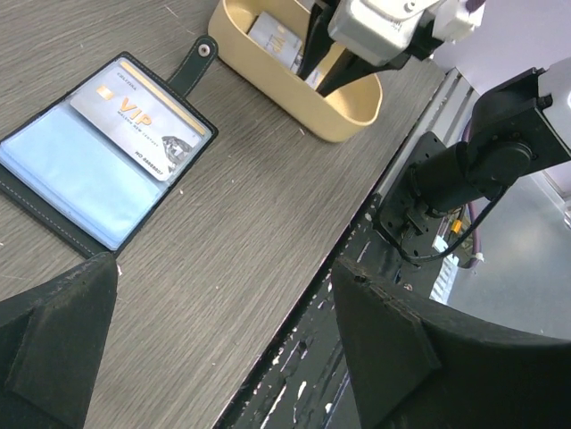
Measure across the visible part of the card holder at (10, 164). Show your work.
Actual size ≈ 10.2 cm
Edge pixels: (79, 84), (161, 199)
Size in pixels = √((161 - 79)² + (199 - 84)²) = 141 px
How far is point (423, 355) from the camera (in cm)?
7.9
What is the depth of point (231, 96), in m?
0.361
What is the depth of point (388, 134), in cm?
46.3
